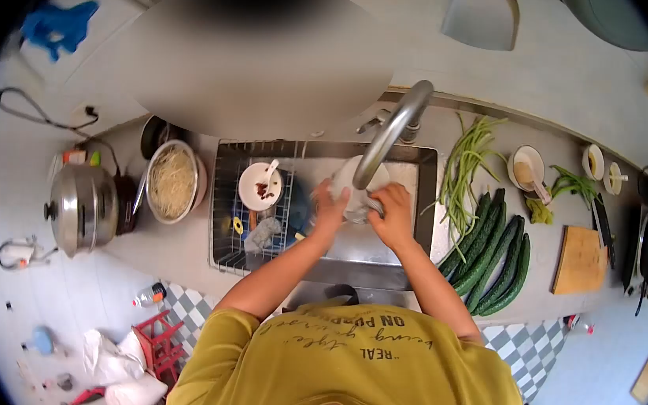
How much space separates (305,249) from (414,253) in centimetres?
20.3

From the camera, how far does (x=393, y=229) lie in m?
0.42

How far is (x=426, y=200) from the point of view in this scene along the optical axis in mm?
710

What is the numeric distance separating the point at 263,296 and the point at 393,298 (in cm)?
43.4

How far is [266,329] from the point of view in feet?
0.89

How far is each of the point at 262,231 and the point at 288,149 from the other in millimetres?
254

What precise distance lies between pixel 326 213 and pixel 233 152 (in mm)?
354

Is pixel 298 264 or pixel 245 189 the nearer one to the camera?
pixel 298 264

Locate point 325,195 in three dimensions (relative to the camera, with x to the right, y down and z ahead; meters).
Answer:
(0.003, -0.014, 0.506)

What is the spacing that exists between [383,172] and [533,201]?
42.0cm

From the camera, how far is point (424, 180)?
717 mm

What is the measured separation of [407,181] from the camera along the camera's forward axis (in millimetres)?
725

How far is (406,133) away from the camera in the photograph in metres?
0.51

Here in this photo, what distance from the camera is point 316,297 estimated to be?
2.005 ft

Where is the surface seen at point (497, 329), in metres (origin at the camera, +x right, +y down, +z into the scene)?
(1.161, 0.838, 1.147)

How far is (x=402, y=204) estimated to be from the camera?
44.9 centimetres

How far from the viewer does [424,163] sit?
71.7 cm

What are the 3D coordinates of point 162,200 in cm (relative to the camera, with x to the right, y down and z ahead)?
(-48.2, -1.4, 60.5)

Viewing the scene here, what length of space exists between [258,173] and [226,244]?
11.04 inches
